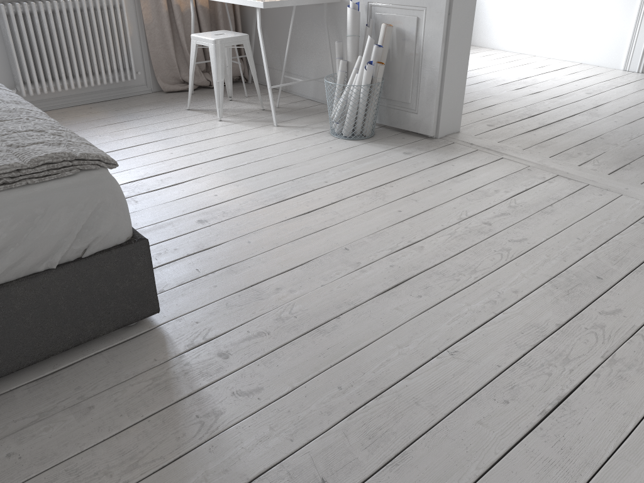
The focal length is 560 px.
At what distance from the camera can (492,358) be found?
1710mm

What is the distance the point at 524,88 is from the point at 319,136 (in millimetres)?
2169

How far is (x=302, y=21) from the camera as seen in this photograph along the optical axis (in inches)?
165

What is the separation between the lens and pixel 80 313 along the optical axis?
1656mm

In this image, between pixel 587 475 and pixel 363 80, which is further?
pixel 363 80

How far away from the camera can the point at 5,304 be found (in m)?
1.50

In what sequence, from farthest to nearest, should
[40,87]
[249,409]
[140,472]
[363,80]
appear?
[40,87] → [363,80] → [249,409] → [140,472]

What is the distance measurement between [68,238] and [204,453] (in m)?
0.69

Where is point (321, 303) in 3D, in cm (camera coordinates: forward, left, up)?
(195, 0, -22)

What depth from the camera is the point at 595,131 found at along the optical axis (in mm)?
3715

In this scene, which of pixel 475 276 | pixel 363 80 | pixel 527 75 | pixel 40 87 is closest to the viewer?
pixel 475 276

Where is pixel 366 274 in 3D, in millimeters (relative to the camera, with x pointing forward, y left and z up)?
(2124, -171, -133)

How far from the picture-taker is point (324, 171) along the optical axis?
120 inches

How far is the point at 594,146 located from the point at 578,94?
1.37 m

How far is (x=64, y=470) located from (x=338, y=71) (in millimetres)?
2834

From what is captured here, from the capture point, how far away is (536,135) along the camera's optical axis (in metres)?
3.63

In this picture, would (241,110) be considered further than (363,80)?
Yes

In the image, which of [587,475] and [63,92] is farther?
[63,92]

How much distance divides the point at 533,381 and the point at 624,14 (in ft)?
16.3

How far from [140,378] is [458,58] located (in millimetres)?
2695

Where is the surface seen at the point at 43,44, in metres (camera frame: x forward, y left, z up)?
(3.82, 1.91, 1.33)

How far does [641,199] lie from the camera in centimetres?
275

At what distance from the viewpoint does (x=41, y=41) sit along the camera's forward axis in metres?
3.80
